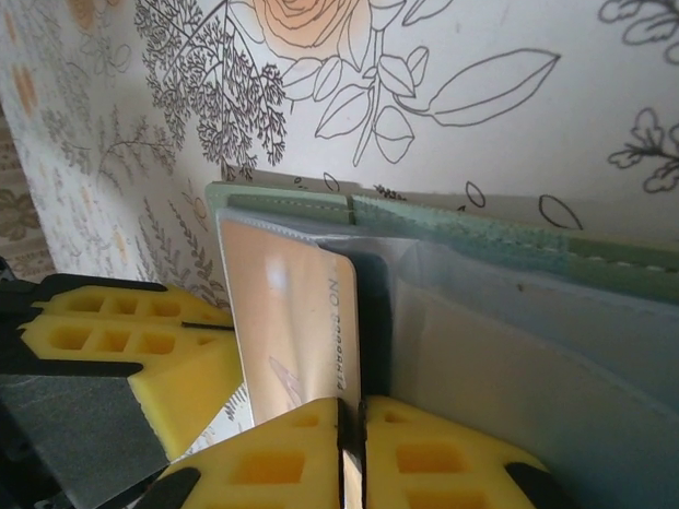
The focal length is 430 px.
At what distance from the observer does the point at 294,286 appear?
0.094 metres

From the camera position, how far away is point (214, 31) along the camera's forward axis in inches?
4.29

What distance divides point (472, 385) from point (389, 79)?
5.4cm

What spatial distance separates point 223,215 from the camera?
0.377 ft

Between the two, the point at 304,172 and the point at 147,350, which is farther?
the point at 147,350

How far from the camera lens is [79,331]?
0.418ft

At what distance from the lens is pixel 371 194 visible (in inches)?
3.33

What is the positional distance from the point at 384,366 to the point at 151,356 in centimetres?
7.3

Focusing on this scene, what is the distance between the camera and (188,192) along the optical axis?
0.497 feet

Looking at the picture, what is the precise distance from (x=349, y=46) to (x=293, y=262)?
0.144ft

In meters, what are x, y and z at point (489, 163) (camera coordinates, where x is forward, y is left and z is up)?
(0.064, -0.023, 0.014)

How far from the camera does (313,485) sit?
58 mm

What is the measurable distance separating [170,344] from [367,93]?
0.098 metres

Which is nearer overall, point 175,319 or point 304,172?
point 304,172

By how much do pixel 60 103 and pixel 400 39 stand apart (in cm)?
26.2

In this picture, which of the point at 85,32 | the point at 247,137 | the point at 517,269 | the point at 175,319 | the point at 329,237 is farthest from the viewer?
the point at 85,32

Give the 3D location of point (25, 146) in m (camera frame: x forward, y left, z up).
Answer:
(0.404, 0.298, 0.102)

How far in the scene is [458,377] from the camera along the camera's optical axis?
0.073m

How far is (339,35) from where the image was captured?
0.258ft

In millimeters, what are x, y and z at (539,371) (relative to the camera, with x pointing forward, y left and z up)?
(61, -29, -17)

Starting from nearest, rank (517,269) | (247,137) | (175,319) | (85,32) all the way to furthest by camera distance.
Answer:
(517,269)
(247,137)
(175,319)
(85,32)

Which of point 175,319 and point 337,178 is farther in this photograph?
point 175,319

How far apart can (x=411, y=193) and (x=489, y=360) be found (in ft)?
0.103
